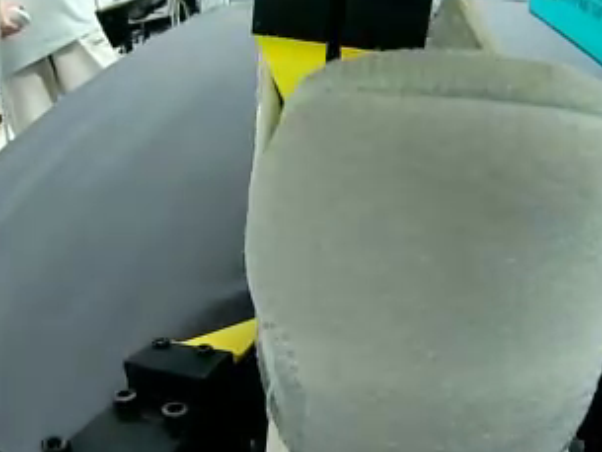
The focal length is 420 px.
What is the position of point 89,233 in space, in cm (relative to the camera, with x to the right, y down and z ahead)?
(-13.2, 0.9, 23.2)

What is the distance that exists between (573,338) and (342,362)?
0.04 meters

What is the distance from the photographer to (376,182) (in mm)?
60

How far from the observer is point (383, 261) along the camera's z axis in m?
0.06

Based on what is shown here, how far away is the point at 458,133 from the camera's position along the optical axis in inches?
2.16

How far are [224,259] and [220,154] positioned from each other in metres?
0.10

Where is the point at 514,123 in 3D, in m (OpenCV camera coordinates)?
(0.030, -0.015, 0.052)

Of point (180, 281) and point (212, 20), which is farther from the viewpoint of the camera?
point (212, 20)

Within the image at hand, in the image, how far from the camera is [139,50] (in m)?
0.61

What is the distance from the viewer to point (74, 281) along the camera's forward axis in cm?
20.2

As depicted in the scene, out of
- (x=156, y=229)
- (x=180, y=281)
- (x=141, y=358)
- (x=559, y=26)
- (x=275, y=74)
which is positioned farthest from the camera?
(x=559, y=26)

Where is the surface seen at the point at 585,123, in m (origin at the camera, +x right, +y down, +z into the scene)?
(0.042, -0.015, 0.050)

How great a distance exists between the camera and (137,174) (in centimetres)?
27.7

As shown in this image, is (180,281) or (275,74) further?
(180,281)

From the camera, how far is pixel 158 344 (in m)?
0.09

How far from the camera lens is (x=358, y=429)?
6.2 cm

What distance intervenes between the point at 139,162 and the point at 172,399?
0.25 m

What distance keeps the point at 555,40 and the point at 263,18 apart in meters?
0.48

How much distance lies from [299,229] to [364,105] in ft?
0.07

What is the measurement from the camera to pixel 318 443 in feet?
0.22

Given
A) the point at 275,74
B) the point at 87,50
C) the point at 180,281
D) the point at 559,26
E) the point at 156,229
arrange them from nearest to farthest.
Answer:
the point at 275,74, the point at 180,281, the point at 156,229, the point at 559,26, the point at 87,50

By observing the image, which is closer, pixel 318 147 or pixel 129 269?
pixel 318 147

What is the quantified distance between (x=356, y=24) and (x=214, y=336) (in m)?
0.08
